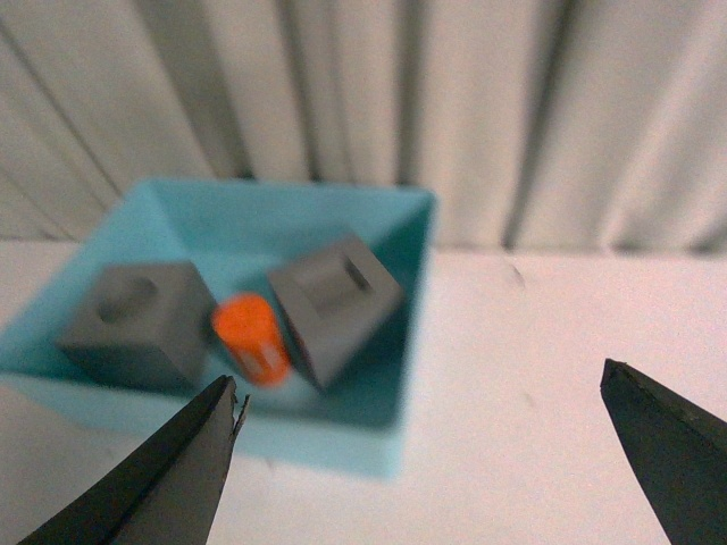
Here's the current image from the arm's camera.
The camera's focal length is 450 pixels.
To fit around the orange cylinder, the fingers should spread 1.6 inches.
